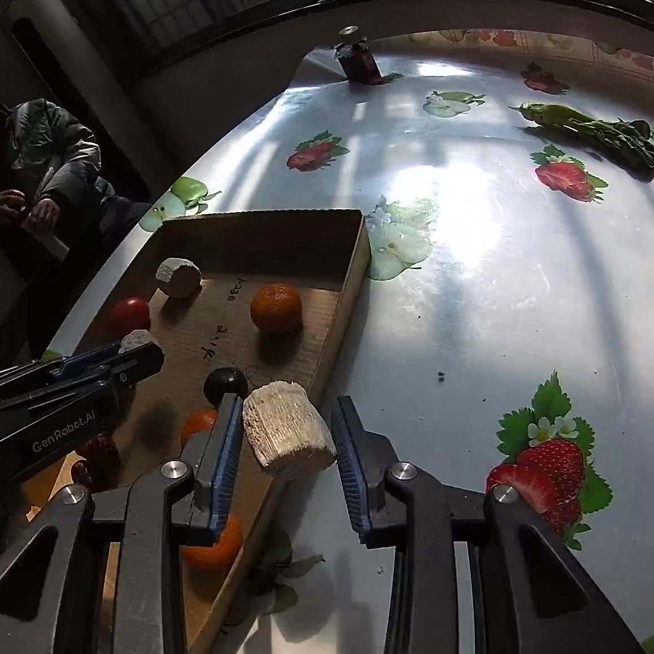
Which way across the photo must the orange at pixel (275, 302) be dragged so that it reaches the red tomato at pixel (131, 312)? Answer right or left. Return JSON. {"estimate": "left"}
Is the orange at pixel (275, 302) less broad than 2.1 cm? Return JSON. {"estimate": false}
